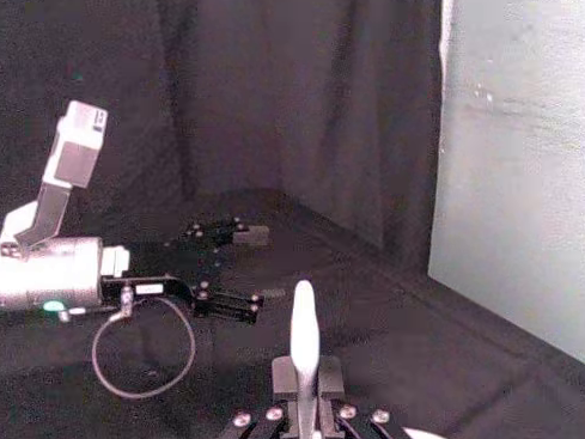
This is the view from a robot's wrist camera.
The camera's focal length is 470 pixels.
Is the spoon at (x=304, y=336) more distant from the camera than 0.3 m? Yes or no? no
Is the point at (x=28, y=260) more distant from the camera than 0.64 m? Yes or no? no
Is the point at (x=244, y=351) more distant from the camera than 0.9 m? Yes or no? no
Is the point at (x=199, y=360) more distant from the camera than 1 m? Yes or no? no
